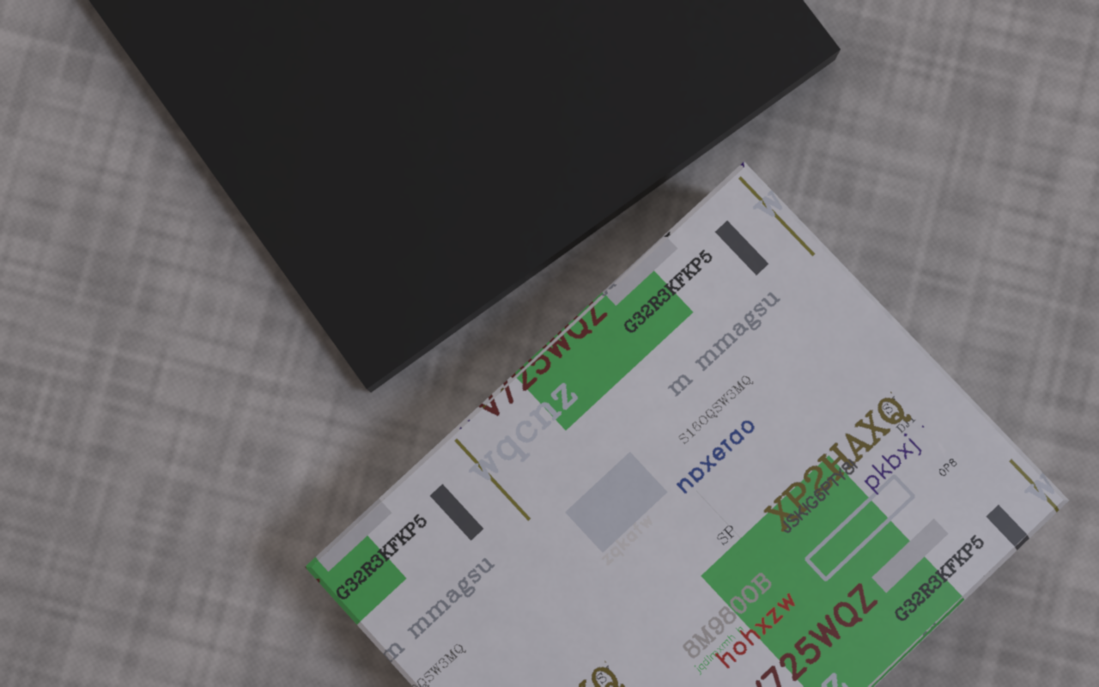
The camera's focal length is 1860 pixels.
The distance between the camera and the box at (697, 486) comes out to 28.5cm.
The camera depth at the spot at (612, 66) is 31.7cm.
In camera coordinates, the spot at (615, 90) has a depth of 31.7cm.
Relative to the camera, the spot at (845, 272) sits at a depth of 28.9cm.
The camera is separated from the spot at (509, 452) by 28.6cm.
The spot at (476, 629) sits 28.3cm from the camera.
